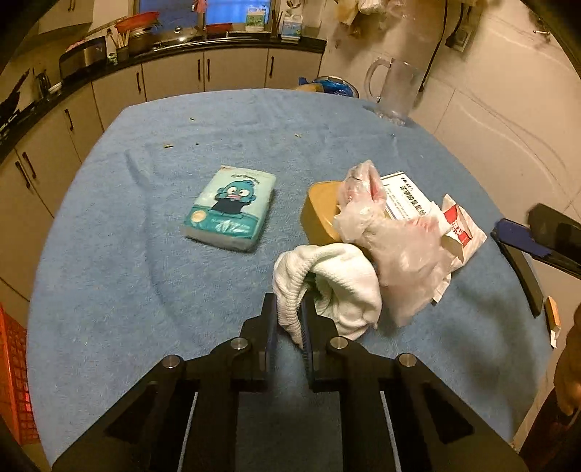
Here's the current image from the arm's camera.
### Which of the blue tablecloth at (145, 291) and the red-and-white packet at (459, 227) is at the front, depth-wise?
blue tablecloth

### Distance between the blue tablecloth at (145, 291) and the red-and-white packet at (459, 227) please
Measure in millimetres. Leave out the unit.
280

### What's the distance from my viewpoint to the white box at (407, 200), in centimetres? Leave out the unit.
17.8

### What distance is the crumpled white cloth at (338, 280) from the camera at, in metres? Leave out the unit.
0.103

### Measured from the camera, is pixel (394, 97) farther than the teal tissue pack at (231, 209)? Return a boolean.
True

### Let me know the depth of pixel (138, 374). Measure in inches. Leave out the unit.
3.8

